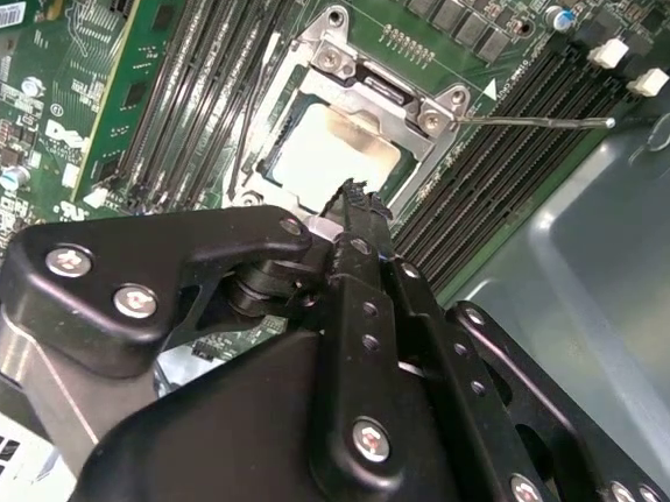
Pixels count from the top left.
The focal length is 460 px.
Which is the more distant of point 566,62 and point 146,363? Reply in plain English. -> It's point 566,62.
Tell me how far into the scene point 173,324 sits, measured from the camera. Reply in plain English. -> Roughly 2.8 inches from the viewpoint.
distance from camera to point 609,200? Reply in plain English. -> About 7.2 inches.
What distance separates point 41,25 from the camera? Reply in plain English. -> 6.6 inches, roughly.
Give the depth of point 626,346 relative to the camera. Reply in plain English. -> Close to 5.9 inches.
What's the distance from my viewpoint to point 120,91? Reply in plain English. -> 6.1 inches, roughly.
